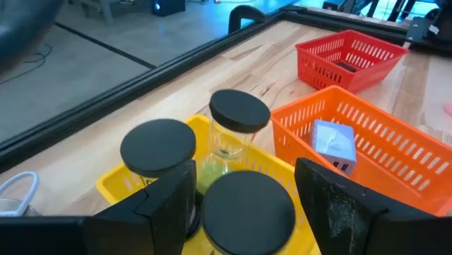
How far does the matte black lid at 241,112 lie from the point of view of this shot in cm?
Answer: ~16 centimetres
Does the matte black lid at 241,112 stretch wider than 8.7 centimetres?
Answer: No
